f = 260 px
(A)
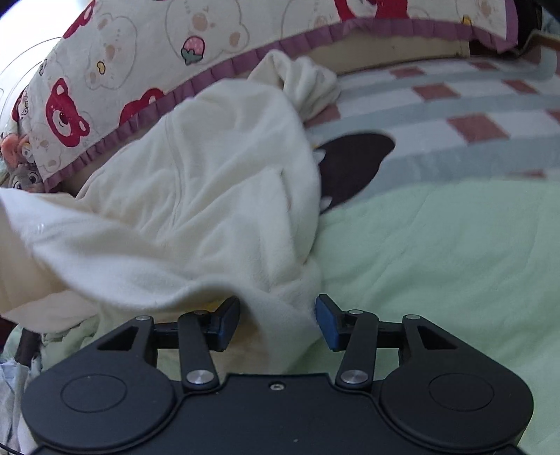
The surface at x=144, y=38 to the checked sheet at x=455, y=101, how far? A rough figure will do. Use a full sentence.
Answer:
Measured in 3D, the distance from the surface at x=144, y=38 to the checked sheet at x=455, y=101 is 67 cm.
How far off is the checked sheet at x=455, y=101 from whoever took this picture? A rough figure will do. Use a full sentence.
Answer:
In this image, the depth of the checked sheet at x=455, y=101 is roughly 27 cm.
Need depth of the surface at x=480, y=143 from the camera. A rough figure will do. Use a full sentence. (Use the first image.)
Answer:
The surface at x=480, y=143 appears at a camera distance of 20 cm.
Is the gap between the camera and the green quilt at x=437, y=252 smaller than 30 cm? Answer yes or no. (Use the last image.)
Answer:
yes
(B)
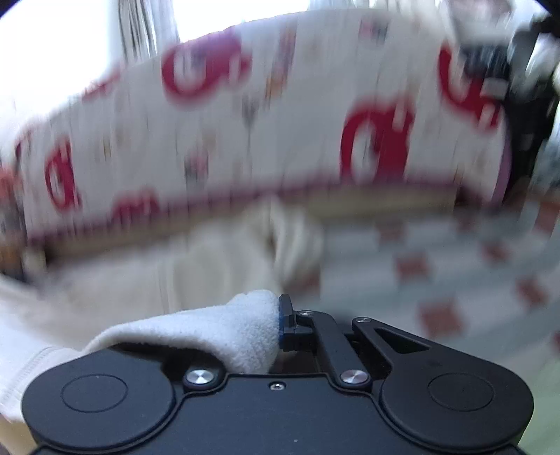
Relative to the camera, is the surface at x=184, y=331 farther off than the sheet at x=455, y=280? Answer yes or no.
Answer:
no
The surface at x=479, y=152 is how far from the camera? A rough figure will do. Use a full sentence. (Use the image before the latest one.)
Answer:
The picture puts the surface at x=479, y=152 at a depth of 20 cm.
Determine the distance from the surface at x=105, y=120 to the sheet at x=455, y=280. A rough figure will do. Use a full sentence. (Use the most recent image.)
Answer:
From the surface at x=105, y=120 to the sheet at x=455, y=280 it is 90 cm.
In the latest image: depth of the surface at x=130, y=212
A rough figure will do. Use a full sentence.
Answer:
The distance from the camera to the surface at x=130, y=212 is 65 cm.
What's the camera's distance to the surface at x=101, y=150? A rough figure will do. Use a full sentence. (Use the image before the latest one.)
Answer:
The camera depth at the surface at x=101, y=150 is 67 cm.
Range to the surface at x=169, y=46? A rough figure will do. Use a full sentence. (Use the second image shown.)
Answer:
The camera sees the surface at x=169, y=46 at a depth of 48 cm.
